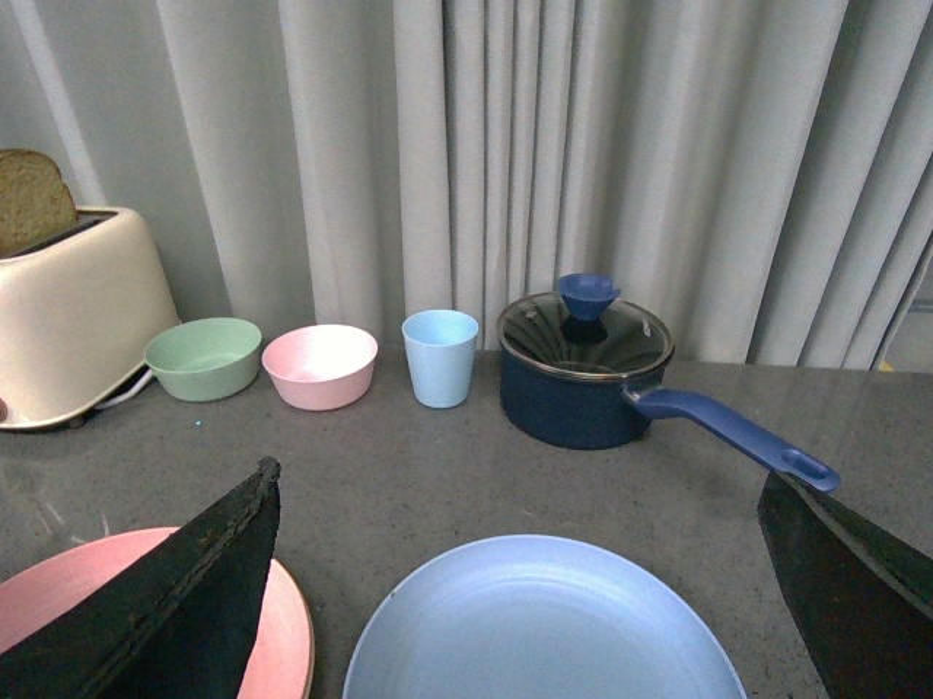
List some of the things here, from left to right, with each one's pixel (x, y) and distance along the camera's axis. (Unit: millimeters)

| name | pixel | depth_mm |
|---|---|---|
| bread slice | [37, 204] | 551 |
| cream toaster | [80, 307] | 555 |
| green bowl | [212, 358] | 674 |
| pink plate | [280, 664] | 337 |
| pink bowl | [317, 367] | 662 |
| light blue cup | [439, 344] | 631 |
| light blue plate | [526, 616] | 384 |
| dark blue pot | [559, 411] | 526 |
| gray curtain | [752, 176] | 579 |

